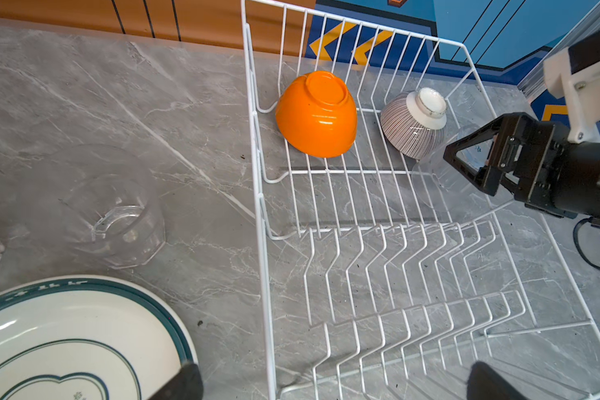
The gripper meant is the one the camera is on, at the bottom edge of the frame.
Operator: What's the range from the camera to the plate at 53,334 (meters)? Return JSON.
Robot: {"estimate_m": 0.218}
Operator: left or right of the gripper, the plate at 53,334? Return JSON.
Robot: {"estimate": "left"}
